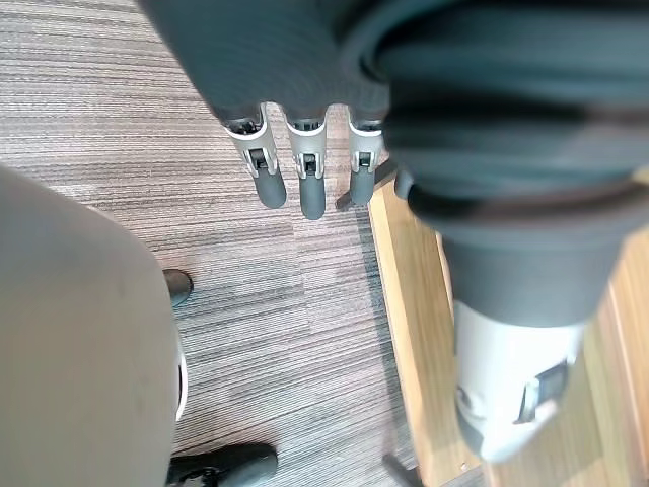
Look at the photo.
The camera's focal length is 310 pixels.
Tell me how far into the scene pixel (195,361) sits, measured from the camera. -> The depth is 509 mm.
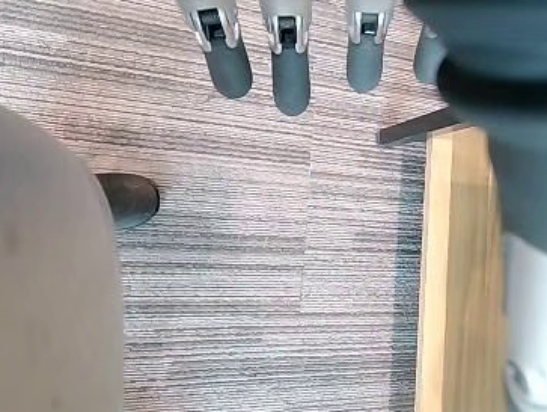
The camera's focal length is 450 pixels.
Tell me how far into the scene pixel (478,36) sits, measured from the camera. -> The depth is 49 mm.
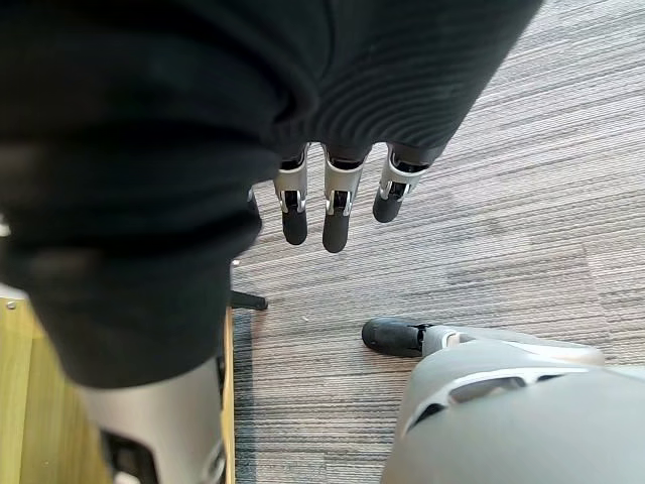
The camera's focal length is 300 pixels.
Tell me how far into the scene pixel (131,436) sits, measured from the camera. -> The depth is 49 mm.
